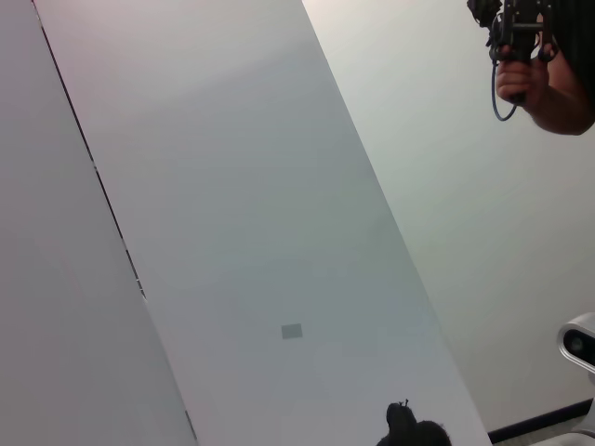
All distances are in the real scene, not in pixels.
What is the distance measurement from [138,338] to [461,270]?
4.275 ft

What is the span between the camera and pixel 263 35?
0.890 m

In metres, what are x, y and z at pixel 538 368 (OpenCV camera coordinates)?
(0.792, 0.458, 1.833)

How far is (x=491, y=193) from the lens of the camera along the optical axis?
1.873 m

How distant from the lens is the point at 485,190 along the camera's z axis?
1877 mm

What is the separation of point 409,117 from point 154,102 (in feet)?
3.930

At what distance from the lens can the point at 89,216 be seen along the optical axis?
0.874 meters

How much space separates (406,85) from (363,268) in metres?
1.256

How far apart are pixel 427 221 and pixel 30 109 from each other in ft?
4.514

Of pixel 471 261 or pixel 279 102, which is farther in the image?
pixel 471 261

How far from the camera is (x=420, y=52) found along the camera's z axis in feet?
6.323

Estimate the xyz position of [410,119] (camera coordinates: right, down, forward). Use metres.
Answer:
(0.405, -0.364, 1.935)

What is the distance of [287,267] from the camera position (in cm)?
86.5

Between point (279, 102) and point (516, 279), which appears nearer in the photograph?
point (279, 102)

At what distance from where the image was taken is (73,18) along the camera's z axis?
0.969 meters

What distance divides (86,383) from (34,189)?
0.270 metres

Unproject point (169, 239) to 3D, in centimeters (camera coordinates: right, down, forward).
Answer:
(-19.6, 2.2, 91.1)

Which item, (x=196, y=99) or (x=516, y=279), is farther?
(x=516, y=279)

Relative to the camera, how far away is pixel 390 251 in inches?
32.82

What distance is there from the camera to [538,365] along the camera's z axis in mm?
1833

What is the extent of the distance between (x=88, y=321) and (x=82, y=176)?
0.849 ft
